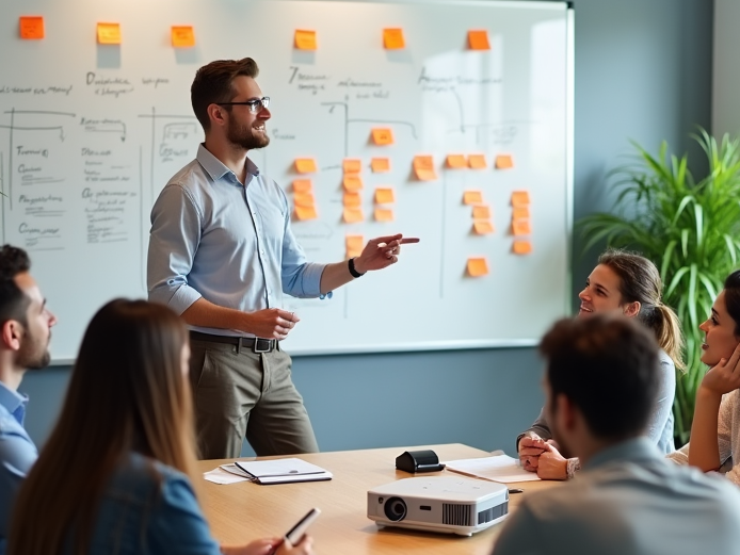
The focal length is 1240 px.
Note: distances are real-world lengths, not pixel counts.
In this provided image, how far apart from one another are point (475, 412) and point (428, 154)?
1115 mm

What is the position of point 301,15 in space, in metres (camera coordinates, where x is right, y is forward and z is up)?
(-0.27, 4.88, 1.03)

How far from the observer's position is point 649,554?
60.4 inches

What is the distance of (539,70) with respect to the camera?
5259mm

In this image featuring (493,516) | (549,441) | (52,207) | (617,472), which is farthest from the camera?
(52,207)

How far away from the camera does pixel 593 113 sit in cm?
540

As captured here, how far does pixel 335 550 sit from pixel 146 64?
275 cm

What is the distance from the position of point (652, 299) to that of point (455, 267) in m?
1.77

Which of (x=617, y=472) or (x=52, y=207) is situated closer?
(x=617, y=472)

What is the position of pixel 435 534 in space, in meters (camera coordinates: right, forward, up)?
(0.14, 2.53, -0.53)

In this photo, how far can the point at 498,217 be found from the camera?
522cm

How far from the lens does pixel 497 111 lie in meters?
5.19

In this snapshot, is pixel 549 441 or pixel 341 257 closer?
pixel 549 441

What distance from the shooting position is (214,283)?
381cm

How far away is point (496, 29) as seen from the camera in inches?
204

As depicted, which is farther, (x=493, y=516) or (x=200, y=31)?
(x=200, y=31)

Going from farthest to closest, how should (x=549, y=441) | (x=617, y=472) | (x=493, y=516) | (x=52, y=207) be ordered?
(x=52, y=207), (x=549, y=441), (x=493, y=516), (x=617, y=472)

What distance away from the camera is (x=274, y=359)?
387cm

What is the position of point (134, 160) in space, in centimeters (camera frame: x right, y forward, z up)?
(-88, 468, 44)

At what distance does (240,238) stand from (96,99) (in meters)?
1.14

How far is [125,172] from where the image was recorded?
467cm

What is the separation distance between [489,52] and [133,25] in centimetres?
147

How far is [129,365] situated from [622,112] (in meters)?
4.04
